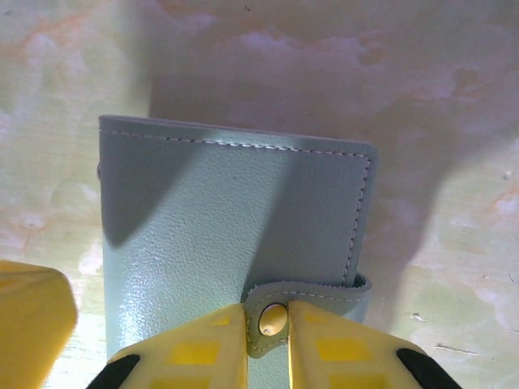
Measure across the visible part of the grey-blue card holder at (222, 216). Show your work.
True size ≈ 7.1 cm
Edges: (104, 245), (356, 266)
Size in the image = sqrt((356 - 104)^2 + (266 - 245)^2) = 253 px
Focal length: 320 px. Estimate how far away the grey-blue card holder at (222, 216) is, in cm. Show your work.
Distance from the camera = focal length * true size / size in the image = 320 * 7.1 / 253 = 9.0 cm
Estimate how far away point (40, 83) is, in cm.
9.7
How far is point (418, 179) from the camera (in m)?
0.100
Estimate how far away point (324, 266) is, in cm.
8.8
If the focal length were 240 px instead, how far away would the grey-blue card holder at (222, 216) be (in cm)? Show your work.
Distance from the camera = focal length * true size / size in the image = 240 * 7.1 / 253 = 6.7 cm
